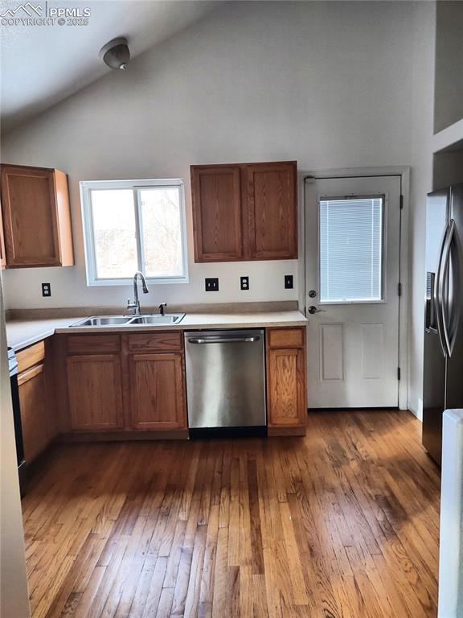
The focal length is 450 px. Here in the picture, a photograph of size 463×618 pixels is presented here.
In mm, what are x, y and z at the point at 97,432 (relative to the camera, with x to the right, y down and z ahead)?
(-1028, 948, 3453)

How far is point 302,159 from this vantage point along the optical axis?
3719 millimetres

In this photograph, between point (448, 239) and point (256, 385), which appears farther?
point (256, 385)

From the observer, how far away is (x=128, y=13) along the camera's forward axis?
9.44 feet

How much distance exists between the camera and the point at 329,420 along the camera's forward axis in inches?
147

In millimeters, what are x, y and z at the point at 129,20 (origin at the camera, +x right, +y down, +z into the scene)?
(-674, -1910, 2980)

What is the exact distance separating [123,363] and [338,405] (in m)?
1.88

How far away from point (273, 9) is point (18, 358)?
10.7 ft

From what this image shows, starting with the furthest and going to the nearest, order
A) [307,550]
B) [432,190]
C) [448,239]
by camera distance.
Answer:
[432,190] → [448,239] → [307,550]

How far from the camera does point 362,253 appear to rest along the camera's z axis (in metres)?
3.75

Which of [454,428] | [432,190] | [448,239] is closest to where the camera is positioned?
[454,428]

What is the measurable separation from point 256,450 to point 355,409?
1.17m

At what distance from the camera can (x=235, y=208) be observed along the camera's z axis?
3.46 m

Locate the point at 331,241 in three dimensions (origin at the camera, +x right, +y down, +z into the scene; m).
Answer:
(0.83, -0.57, 3.75)

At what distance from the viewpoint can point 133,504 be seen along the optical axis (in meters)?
2.58

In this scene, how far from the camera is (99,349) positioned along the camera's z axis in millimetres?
3350

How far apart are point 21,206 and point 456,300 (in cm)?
303

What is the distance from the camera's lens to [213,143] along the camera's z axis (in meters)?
3.71

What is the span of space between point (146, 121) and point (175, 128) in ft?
0.81

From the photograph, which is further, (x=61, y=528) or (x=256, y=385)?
(x=256, y=385)

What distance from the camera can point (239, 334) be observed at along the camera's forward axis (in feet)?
10.8

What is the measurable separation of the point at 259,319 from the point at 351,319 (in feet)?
3.02

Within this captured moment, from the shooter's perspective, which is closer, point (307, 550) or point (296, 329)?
point (307, 550)
